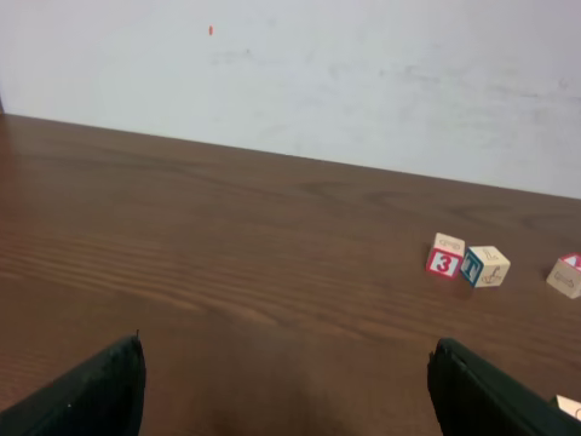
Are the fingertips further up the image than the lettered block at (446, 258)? No.
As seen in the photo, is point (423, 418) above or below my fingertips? Below.
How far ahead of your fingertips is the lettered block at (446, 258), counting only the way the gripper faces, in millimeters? Approx. 260 mm.
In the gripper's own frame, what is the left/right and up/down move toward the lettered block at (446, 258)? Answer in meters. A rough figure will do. 0.16 m right and 0.13 m down.
